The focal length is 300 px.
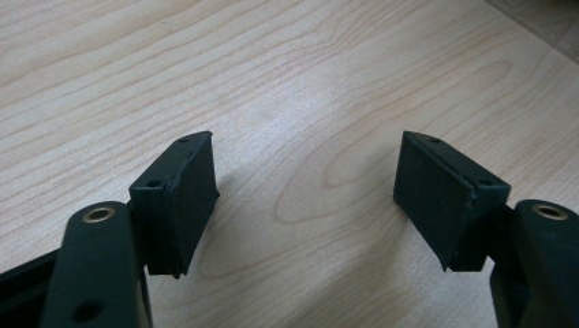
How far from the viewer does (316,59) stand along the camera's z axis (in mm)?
132

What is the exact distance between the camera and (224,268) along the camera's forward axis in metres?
0.10

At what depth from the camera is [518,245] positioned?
60 mm

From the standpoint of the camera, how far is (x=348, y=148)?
0.373ft

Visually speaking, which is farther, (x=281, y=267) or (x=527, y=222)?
(x=281, y=267)

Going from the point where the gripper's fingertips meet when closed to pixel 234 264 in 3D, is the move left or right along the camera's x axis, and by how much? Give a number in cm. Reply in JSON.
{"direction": "left", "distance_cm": 2.3}

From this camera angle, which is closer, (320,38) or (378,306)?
(378,306)

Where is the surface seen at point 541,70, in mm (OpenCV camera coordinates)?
(113, -42, 132)

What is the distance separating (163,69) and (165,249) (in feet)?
0.29

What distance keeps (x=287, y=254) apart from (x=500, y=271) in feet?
0.19

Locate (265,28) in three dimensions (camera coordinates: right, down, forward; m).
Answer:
(-0.011, -0.064, 0.140)

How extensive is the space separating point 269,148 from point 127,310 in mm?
75

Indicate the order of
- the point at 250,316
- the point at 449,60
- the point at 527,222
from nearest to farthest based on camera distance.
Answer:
the point at 527,222 → the point at 250,316 → the point at 449,60

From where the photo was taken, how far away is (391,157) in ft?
0.37

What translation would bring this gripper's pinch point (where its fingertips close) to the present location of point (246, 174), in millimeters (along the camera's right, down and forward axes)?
(-20, 8, 1)

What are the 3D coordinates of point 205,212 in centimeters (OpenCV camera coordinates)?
(-2.4, 1.4, 8.6)

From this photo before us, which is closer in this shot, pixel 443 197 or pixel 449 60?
pixel 443 197

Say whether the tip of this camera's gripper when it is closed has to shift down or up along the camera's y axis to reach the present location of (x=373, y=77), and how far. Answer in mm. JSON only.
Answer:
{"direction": "up", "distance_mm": 33}

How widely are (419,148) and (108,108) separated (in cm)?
11.7

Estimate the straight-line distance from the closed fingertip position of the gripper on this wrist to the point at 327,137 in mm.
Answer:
14

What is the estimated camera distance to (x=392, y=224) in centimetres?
10.1

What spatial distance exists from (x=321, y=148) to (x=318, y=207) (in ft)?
0.08

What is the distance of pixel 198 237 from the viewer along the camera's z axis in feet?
0.26

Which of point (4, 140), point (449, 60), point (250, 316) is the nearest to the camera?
point (250, 316)

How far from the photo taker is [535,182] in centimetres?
10.9

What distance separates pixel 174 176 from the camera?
0.07 metres

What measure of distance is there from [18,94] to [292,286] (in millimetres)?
134
